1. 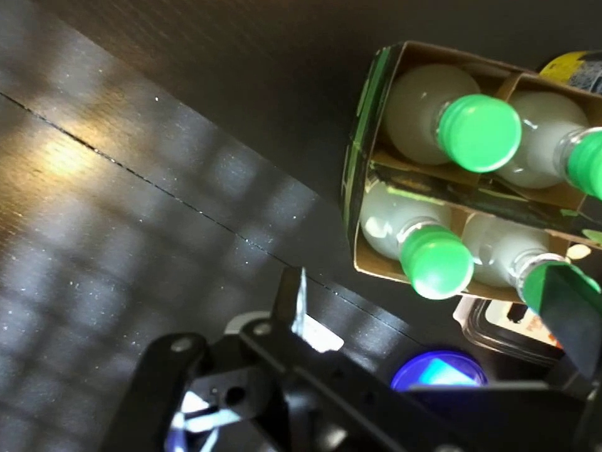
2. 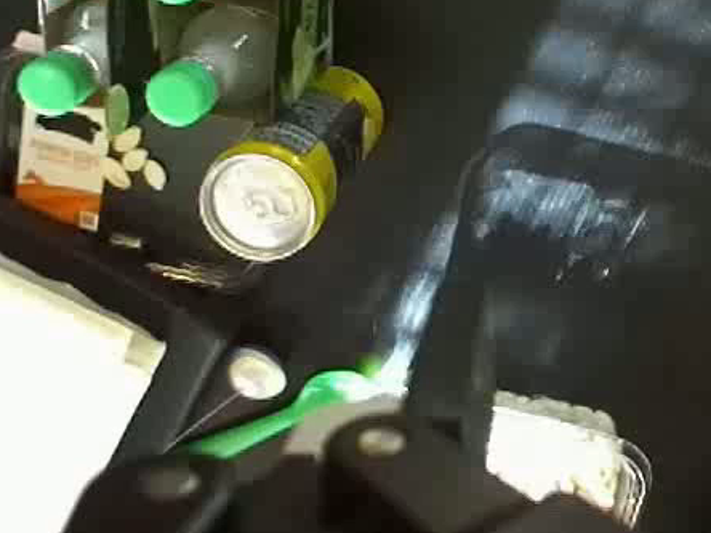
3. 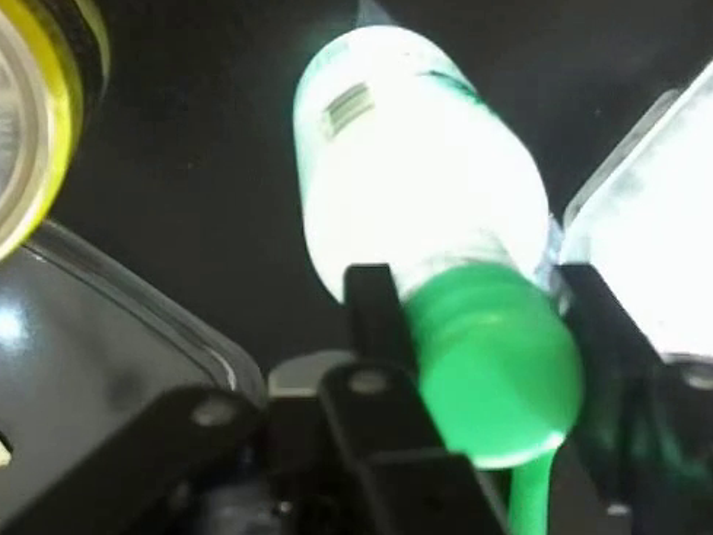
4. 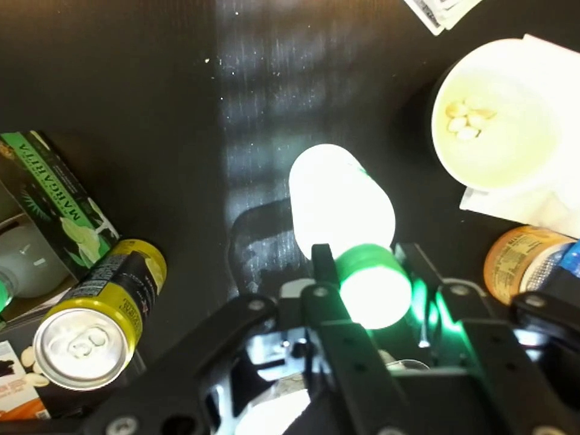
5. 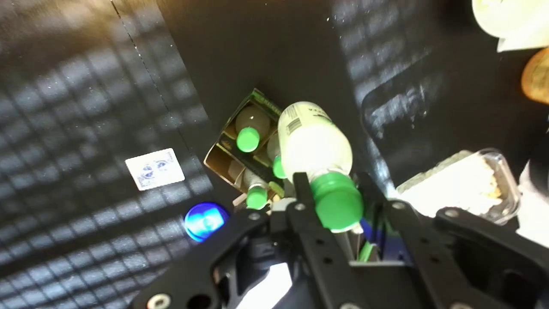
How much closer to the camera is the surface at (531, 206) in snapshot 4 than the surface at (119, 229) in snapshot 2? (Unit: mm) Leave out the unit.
335
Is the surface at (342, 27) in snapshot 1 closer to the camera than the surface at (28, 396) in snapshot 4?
yep
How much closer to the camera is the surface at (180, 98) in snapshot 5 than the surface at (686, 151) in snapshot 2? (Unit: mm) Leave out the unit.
130
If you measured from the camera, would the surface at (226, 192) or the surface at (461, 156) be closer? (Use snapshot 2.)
surface at (226, 192)
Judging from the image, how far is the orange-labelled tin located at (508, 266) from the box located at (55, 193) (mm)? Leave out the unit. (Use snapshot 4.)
387
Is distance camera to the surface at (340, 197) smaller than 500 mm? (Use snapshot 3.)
yep
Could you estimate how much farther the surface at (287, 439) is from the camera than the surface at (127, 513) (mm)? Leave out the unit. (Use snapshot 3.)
23
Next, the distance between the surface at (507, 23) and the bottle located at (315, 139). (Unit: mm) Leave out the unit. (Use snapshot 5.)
432
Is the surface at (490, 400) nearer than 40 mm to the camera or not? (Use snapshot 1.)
nope
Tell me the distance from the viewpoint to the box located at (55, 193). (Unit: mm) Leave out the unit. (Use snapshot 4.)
326
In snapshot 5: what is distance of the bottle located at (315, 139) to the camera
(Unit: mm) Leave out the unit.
200
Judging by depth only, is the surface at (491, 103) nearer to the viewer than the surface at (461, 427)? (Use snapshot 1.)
nope
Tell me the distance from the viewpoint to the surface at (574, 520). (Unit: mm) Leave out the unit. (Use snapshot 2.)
95
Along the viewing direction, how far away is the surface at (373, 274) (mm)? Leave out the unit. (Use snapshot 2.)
740
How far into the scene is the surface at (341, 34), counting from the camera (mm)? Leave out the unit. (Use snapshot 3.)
312
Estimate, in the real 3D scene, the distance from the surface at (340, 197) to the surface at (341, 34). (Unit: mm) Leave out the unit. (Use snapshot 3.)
121
